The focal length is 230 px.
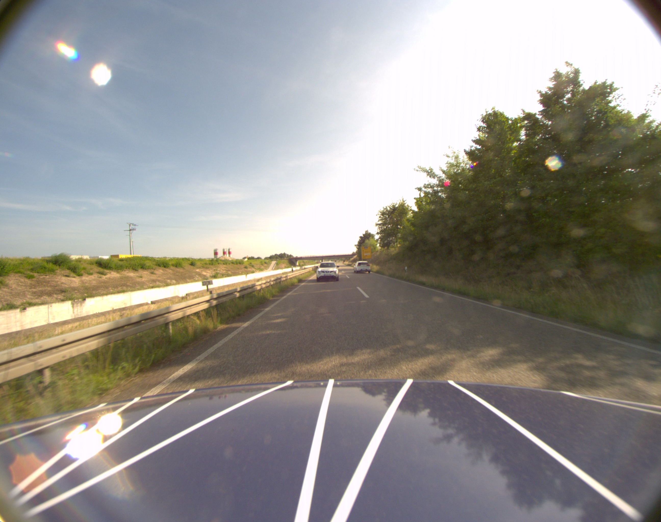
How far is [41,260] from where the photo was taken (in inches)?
1581

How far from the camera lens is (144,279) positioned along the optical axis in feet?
170

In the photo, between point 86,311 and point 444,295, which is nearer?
point 444,295

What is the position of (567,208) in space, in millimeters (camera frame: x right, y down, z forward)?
(10142, -2368, 9976)

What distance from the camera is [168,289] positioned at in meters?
43.1

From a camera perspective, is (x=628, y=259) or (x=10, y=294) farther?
(x=10, y=294)

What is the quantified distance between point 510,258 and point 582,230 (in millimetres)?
4186

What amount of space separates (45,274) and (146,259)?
2585 centimetres

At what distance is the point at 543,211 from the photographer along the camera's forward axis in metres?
10.4

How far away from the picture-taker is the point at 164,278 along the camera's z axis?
188 feet

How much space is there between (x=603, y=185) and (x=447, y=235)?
25.3ft

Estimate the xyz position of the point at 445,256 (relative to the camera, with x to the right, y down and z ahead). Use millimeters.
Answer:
(9958, -594, 20363)

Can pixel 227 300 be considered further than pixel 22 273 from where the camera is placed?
No

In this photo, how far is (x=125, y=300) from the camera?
34272 millimetres

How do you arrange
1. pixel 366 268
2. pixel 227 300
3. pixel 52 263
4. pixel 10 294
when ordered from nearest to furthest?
pixel 227 300, pixel 366 268, pixel 10 294, pixel 52 263

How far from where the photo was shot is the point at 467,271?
629 inches

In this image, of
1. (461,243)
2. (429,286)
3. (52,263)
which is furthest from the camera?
(52,263)

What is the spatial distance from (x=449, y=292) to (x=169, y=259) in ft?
275

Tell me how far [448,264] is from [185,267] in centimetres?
7743

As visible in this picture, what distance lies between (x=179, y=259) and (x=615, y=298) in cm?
8649

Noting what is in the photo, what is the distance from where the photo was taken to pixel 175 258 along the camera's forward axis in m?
76.2

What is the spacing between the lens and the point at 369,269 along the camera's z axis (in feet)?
89.1

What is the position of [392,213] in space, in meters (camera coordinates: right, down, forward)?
(12.81, -10.50, 49.26)
